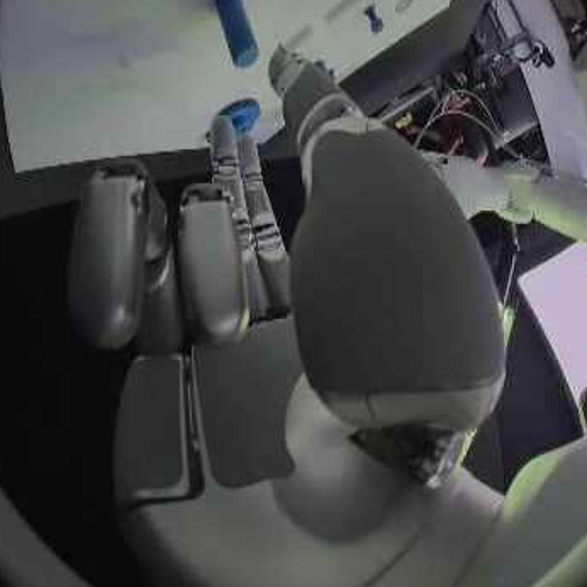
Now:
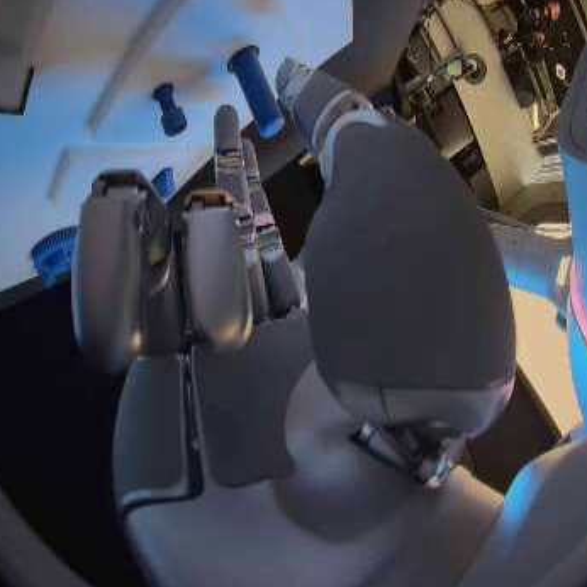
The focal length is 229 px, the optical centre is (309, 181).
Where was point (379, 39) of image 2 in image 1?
[463, 11]
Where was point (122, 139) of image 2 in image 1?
[333, 36]
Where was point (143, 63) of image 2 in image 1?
out of view
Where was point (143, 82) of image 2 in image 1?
[366, 4]
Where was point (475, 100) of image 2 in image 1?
[541, 85]
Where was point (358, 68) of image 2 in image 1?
[446, 31]
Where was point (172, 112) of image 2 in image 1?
[377, 23]
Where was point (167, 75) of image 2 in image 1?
[375, 4]
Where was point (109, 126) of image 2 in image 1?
[336, 23]
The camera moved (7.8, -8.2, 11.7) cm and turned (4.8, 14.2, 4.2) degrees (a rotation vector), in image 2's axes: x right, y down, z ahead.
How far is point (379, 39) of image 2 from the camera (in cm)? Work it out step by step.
Same point in image 1: (463, 11)
Lens distortion: too large to triangulate
Depth: about 26.3 cm
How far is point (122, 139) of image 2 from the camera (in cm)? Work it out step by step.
Same point in image 1: (333, 36)
Lens distortion: too large to triangulate
Depth: about 11.5 cm
